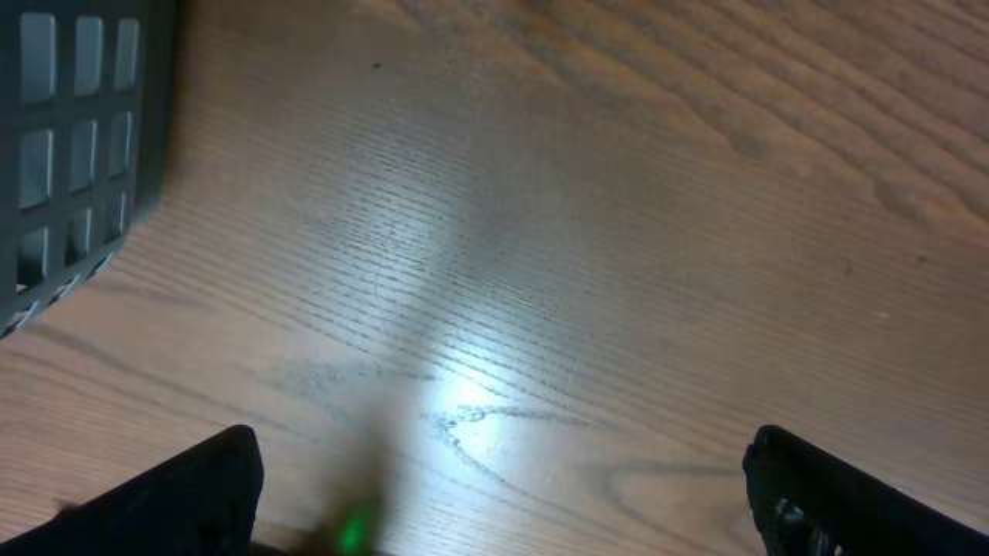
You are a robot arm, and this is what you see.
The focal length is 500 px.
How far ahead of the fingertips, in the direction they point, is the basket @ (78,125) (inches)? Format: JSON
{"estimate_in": 4.5}
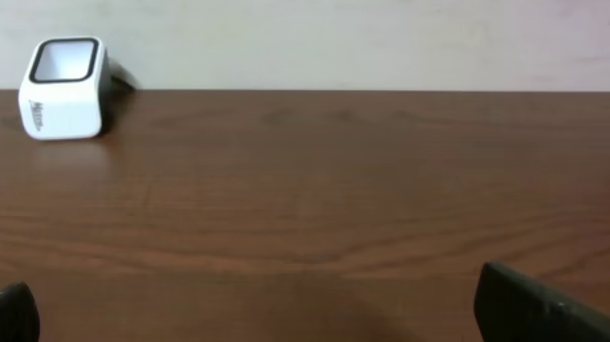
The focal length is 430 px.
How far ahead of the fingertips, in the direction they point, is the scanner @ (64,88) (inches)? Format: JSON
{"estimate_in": 14.9}
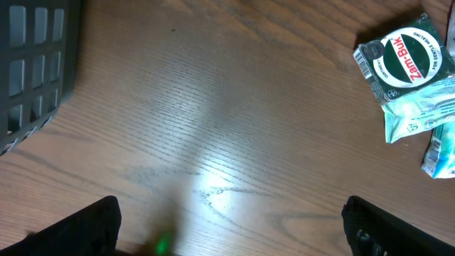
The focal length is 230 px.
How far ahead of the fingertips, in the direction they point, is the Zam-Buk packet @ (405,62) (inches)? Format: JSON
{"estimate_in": 6.0}
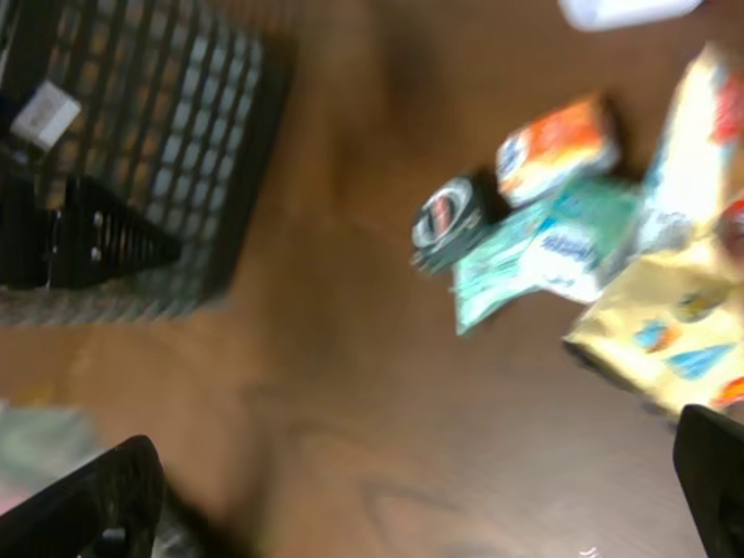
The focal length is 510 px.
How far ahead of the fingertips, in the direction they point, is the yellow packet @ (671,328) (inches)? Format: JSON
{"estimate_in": 5.1}
